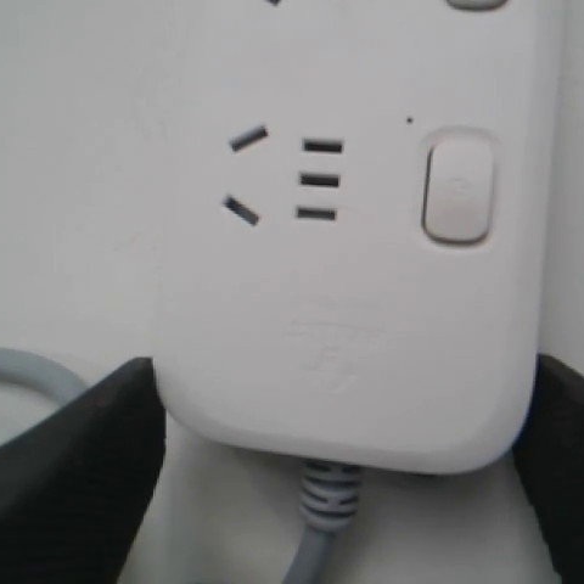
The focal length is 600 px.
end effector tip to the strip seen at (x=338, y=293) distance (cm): 3.2
